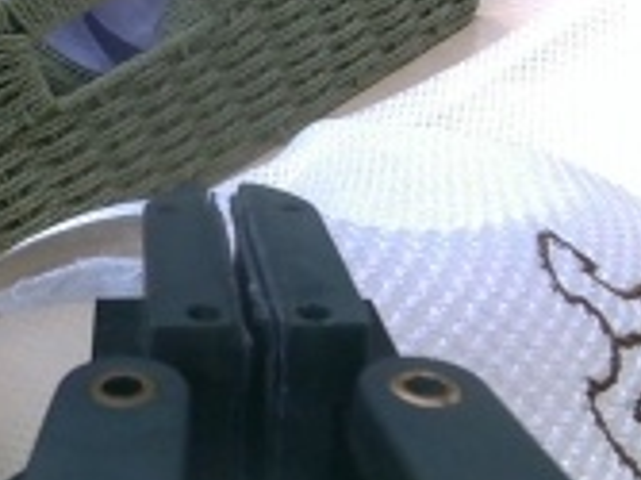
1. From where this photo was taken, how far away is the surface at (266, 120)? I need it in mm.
approx. 384 millimetres
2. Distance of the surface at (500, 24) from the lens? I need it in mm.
approx. 436 millimetres
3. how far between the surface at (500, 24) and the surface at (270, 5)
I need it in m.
approx. 0.132 metres
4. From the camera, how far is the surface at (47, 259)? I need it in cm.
approx. 16.1 centimetres
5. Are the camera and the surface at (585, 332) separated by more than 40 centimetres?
no
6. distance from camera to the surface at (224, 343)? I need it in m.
approx. 0.082 metres
